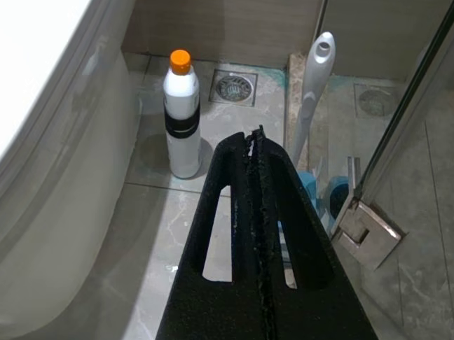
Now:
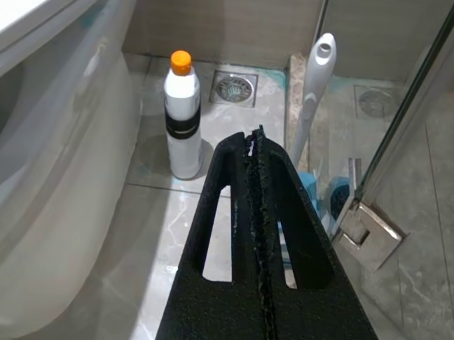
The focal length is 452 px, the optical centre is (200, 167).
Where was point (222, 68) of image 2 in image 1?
[221, 67]
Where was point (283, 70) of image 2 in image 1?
[282, 69]
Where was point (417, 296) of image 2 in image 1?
[417, 295]
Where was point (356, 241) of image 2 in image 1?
[356, 240]
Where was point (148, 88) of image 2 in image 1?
[148, 87]
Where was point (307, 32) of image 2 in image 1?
[306, 31]
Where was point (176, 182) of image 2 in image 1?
[175, 182]
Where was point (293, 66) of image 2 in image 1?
[293, 65]
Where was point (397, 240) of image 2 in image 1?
[396, 239]
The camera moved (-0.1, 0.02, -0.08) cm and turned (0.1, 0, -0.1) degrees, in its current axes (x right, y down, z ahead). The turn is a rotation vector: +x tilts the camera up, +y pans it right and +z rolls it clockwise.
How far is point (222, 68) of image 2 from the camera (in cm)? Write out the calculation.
Match in image 1: (221, 67)
Lens distortion: small
Corrected for the turn = (221, 67) rotated by (-0.1, 0, 0.1) degrees = (221, 68)
Parallax in x = 221 - 222 = -1 px, too small to triangulate
Estimated depth ≈ 103.2 cm
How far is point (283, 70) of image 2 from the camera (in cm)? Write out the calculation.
Match in image 1: (282, 69)
Lens distortion: small
Corrected for the turn = (282, 69) rotated by (-0.1, 0, 0.1) degrees = (282, 70)
Parallax in x = 282 - 283 = -1 px, too small to triangulate
Estimated depth ≈ 102.6 cm
